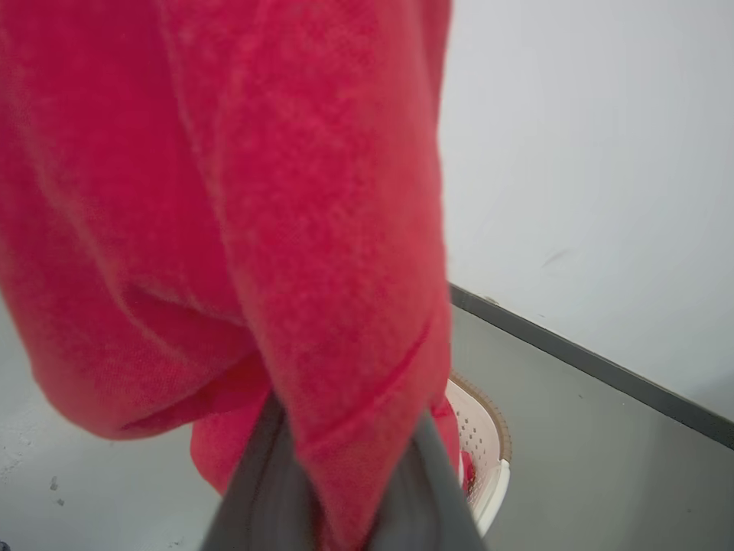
Pick the nearer of the surface at (657, 116) and the surface at (536, 140).

The surface at (657, 116)

From the camera's point of view, is the surface at (709, 425) more than 1000mm away? Answer yes or no.

No

Compute the depth of the surface at (506, 201) in camera coordinates. Roughly is fine.

558mm

